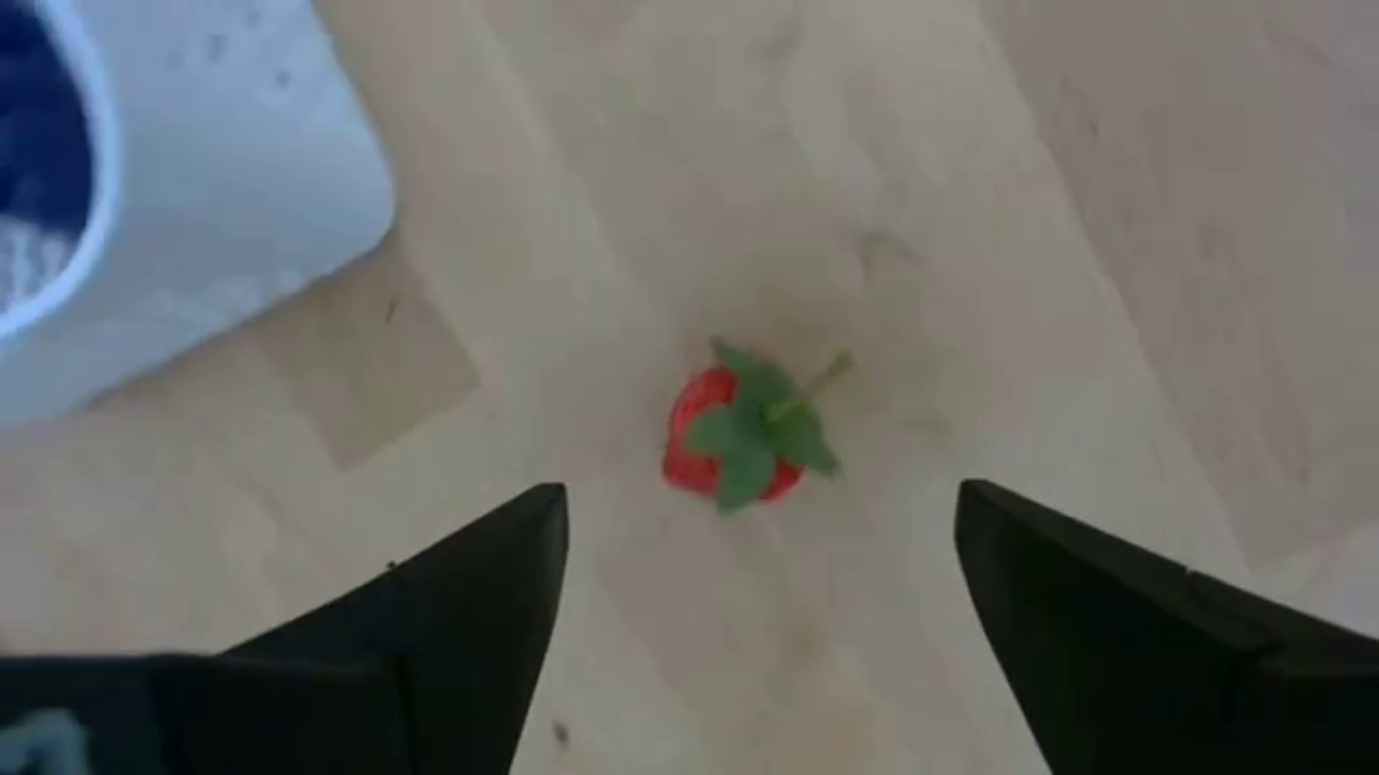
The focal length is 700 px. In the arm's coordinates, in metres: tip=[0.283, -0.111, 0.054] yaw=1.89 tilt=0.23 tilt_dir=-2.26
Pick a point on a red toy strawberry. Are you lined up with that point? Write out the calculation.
Red toy strawberry: at (744, 444)
Where the gripper would land: (767, 450)
Offset right in the picture ≈ -0.005 m
Offset up in the picture ≈ 0.002 m
Picture right, in the arm's axes = (cos(yaw), sin(yaw)) = (cos(1.89), sin(1.89)) = (-0.314, 0.949)
Picture up, in the arm's axes = (-sin(yaw), cos(yaw)) = (-0.949, -0.314)
Move = offset right × picture right + offset up × picture up = -0.005 × (-0.314, 0.949) + 0.002 × (-0.949, -0.314) = (0.000, -0.005) m
Target = tip + move = (0.283, -0.111) + (0.000, -0.005) = (0.283, -0.116) m
Distance to move = √(0.000² + (-0.005)²) = 0.005 m
Lined up (within 0.02 m)? 0.005 < 0.02, so yes
